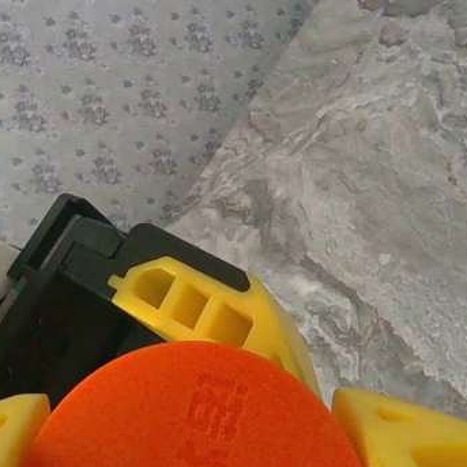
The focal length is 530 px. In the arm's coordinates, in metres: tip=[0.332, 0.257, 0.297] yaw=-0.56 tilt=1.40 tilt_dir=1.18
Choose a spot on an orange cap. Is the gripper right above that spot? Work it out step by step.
Orange cap: pixel (196, 449)
Where the gripper would land: right of the image
Gap right in the image ≈ 0.011 m (measured in the arm's xy plane; from this camera angle, the point appears left of the landing spot)
Gap up in the image ≈ -0.014 m
Image right, in the arm's axes = (cos(yaw), sin(yaw)) = (cos(-0.56), sin(-0.56)) = (0.847, -0.531)
Image up, in the arm's axes = (-sin(yaw), cos(yaw)) = (0.531, 0.847)
Move = gap right * image right + gap up * image up = 0.011 * (0.847, -0.531) + (-0.014) * (0.531, 0.847) = (0.002, -0.018) m
New position = tip + move = (0.332, 0.257) + (0.002, -0.018) = (0.334, 0.239) m
Length of the move = sqrt(0.002^2 + (-0.018)^2) = 0.018 m
Lined up (within 0.02 m)? 0.018 < 0.02, so yes
